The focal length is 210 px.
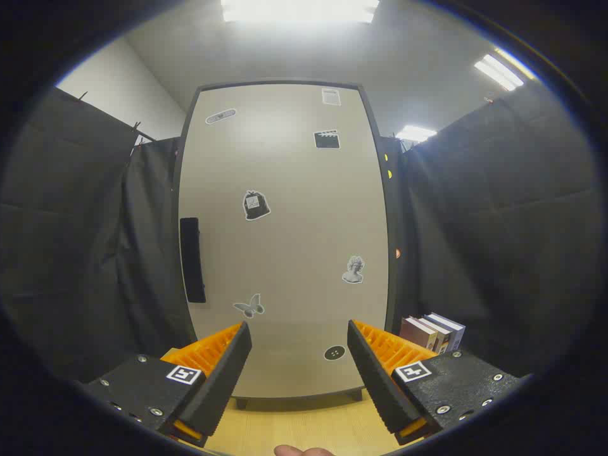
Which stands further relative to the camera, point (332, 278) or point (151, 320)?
point (151, 320)

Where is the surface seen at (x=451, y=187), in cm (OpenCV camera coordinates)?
(65.8, -21.4, 74.0)

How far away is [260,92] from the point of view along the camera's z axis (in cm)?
32.1

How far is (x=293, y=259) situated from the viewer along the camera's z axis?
0.31 m

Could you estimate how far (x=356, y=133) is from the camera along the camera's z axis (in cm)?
33.0

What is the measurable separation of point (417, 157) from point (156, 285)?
147.7 centimetres

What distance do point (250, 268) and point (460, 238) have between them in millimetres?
883

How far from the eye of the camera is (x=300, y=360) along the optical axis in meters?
0.30

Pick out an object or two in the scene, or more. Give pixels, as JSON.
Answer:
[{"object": "grey ceiling", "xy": [411, 56]}, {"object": "pale grey plastered wall", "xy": [113, 83]}, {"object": "light wooden floor", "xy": [296, 428]}]

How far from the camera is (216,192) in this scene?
302 millimetres

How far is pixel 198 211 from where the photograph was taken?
0.30 m

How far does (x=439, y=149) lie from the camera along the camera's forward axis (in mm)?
755

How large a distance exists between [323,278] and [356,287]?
59mm

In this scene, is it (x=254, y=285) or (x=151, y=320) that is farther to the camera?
(x=151, y=320)

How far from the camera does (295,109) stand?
12.74 inches

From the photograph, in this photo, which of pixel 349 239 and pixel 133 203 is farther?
pixel 133 203

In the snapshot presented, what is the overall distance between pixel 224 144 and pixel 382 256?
1.122 ft

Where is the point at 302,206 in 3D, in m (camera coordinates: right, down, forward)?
(-0.002, -0.038, 0.315)
